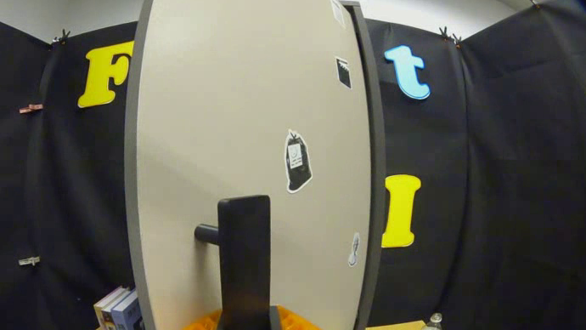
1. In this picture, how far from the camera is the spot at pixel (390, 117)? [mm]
Close to 1116 mm.
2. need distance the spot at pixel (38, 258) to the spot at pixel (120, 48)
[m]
approx 1.05 m
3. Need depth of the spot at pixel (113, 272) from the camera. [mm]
It's about 832 mm away.
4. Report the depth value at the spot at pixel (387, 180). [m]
I'd estimate 1.09 m.
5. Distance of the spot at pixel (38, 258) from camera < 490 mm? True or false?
False.
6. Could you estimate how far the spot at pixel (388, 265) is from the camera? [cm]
Its depth is about 108 cm.
